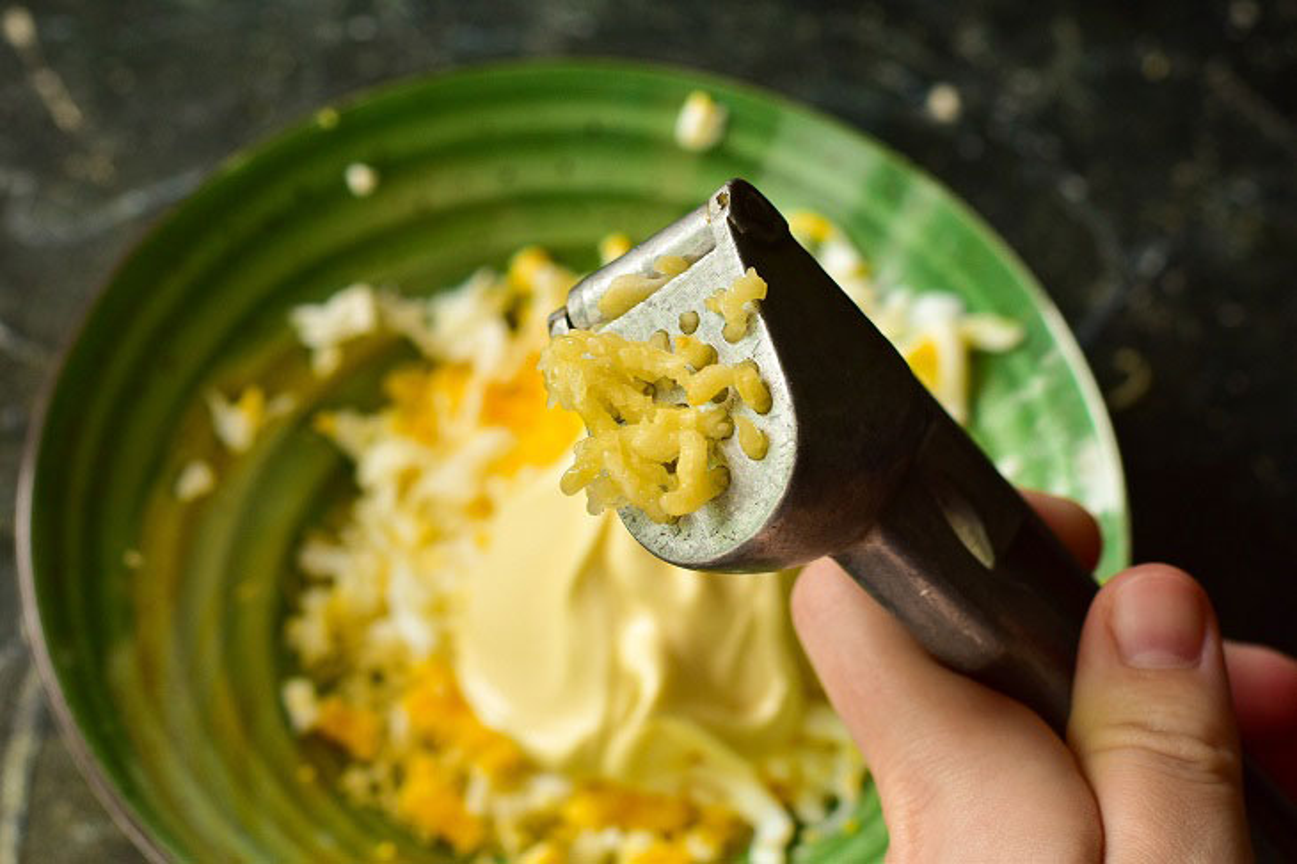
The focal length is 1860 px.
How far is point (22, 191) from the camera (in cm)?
45.0
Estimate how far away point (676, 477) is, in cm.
25.6
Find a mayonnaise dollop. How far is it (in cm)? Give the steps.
Pixel: (624, 651)
Opposite edges: (471, 576), (795, 733)
Apparent size = sqrt((795 - 471)^2 + (733 - 576)^2) = 360 px
Real size ≈ 7.0 cm
Depth = focal length * real size / apparent size = 1860 * 7.0 / 360 = 36.2 cm
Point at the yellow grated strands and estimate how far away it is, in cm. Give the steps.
Pixel: (645, 424)
Opposite edges: (541, 356), (727, 470)
Apparent size = sqrt((727 - 541)^2 + (470 - 356)^2) = 218 px
Real size ≈ 3.0 cm
Depth = focal length * real size / apparent size = 1860 * 3.0 / 218 = 25.6 cm
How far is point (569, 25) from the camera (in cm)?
46.6
